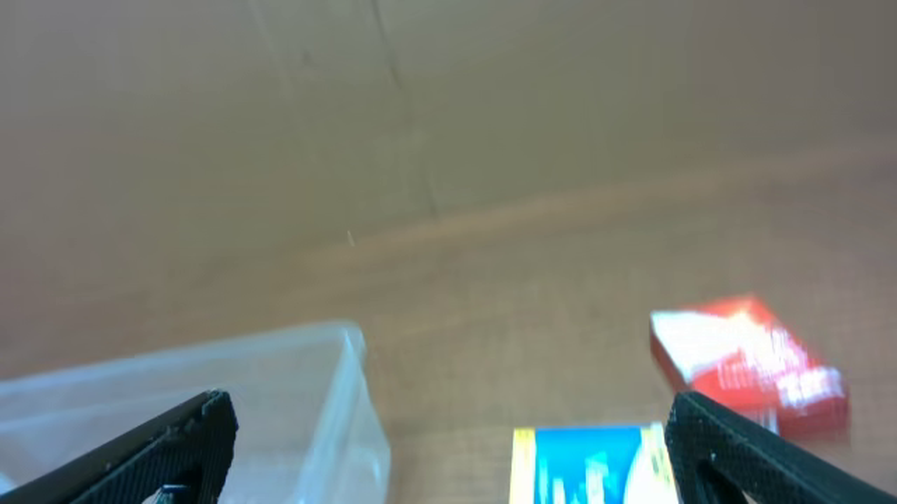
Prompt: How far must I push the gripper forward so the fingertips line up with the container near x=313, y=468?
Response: 63 millimetres

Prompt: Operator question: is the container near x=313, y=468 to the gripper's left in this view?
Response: yes

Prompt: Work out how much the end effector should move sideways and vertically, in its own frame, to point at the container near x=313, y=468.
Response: 56 millimetres left, 92 millimetres down

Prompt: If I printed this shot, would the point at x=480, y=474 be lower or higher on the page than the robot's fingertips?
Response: lower

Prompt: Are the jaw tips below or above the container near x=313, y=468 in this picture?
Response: above

